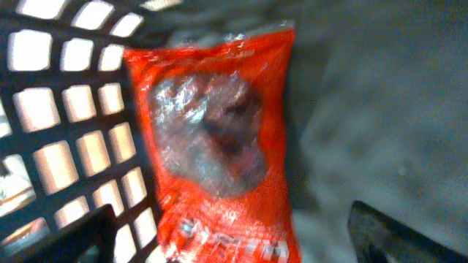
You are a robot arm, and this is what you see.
Prompt: which way to nudge the arm for the red snack bag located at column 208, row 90, left or right
Response: left

Prompt: camera image wise should i go up or down to be aiming at the red snack bag
Response: up

Prompt: How far forward is the red snack bag, measured from the fingertips along where the gripper points in centimetres?
Response: about 5.9 centimetres

